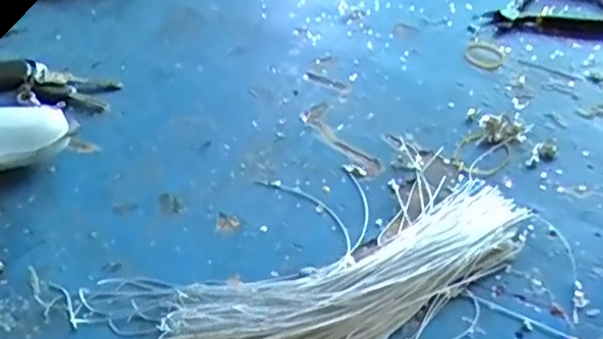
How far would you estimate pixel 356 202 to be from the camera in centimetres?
47.2

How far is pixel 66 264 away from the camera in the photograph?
435 mm

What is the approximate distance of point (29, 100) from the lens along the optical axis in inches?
22.51

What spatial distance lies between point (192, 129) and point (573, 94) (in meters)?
0.33

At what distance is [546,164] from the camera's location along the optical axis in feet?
1.64

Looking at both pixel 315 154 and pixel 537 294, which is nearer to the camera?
pixel 537 294

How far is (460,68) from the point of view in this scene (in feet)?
1.98

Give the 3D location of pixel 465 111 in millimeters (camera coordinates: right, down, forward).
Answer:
(137, -49, 550)

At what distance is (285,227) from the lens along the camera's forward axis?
0.46 m

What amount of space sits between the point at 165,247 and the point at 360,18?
13.92 inches

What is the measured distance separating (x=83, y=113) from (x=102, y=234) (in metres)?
0.15

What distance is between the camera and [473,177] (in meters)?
0.49

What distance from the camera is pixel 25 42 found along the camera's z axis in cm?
66.5

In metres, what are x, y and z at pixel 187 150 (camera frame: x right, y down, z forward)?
(-0.091, -0.015, 0.525)

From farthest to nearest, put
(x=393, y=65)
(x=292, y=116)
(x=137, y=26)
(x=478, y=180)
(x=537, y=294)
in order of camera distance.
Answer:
(x=137, y=26) → (x=393, y=65) → (x=292, y=116) → (x=478, y=180) → (x=537, y=294)

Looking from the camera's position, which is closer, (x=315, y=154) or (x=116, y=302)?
(x=116, y=302)

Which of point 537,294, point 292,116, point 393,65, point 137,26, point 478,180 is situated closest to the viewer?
point 537,294

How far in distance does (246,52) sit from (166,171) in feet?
0.61

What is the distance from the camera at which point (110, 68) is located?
614mm

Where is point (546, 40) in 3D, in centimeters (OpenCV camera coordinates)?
(23.8, -12.5, 63.6)

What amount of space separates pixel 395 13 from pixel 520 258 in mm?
350

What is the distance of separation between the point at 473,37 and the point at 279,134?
0.24m

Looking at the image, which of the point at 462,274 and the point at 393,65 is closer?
the point at 462,274
